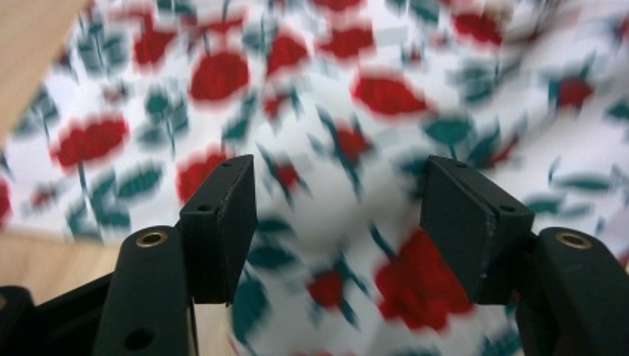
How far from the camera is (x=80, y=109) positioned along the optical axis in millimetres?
172

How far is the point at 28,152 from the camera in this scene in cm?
16.5

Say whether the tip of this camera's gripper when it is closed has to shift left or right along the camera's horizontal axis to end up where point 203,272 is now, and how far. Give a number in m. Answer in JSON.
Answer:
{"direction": "left", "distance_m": 0.035}

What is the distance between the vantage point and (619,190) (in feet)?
0.370

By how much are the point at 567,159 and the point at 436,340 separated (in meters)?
0.080

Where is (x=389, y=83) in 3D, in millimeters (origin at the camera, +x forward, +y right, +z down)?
(143, 33, -42)

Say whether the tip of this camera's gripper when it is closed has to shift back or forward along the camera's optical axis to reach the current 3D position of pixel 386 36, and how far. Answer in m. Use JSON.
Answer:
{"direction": "forward", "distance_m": 0.048}

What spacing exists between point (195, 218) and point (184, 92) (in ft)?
0.381

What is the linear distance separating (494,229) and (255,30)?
15.8cm

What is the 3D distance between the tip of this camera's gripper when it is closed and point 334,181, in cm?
1.3

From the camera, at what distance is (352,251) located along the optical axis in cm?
11.9

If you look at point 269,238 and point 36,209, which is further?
point 36,209

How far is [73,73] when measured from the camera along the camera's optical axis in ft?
0.603

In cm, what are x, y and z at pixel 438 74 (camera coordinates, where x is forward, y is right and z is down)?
(14.5, 5.6, -4.7)

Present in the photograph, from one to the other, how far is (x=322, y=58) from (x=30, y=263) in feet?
0.528

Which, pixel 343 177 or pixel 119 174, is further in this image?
pixel 119 174

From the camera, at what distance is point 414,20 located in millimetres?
160

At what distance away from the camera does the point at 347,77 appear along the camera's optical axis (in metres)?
0.151

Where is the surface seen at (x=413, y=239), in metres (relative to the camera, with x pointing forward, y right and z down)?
(0.105, 0.032, 0.020)

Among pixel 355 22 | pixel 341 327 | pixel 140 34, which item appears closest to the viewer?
pixel 341 327

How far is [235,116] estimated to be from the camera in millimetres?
154

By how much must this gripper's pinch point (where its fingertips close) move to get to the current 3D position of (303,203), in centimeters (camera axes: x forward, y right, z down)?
(0.3, -1.4, 0.7)

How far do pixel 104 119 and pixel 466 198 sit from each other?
174 millimetres

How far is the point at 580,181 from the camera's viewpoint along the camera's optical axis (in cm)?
10.9

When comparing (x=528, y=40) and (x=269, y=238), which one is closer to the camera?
(x=269, y=238)

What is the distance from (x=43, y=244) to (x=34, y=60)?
0.412ft

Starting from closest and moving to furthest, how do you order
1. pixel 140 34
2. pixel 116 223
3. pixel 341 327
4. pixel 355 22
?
1. pixel 341 327
2. pixel 116 223
3. pixel 355 22
4. pixel 140 34
